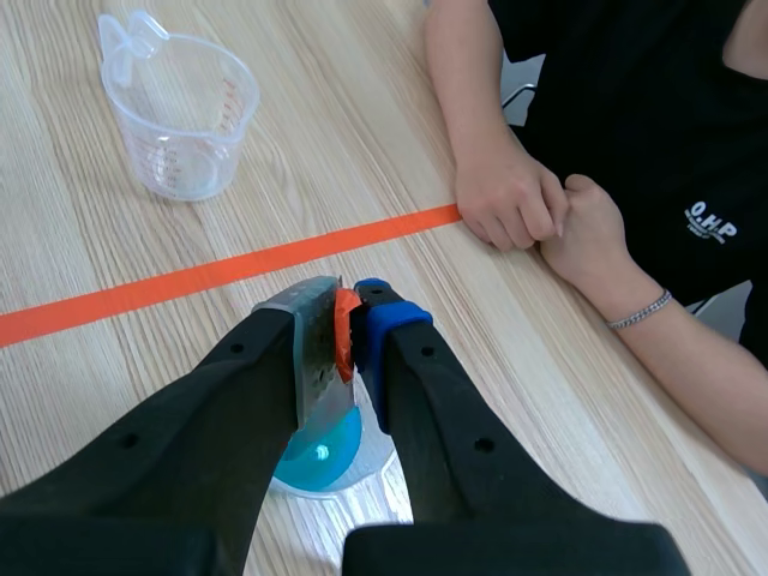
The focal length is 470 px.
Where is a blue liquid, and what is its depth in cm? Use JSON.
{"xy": [310, 473], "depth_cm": 28.1}
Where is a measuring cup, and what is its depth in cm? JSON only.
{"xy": [183, 95], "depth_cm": 35.2}
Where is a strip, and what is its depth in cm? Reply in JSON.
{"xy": [39, 321], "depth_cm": 28.4}
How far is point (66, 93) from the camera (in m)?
0.361
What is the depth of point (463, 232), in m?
0.463
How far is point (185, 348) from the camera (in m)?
0.311
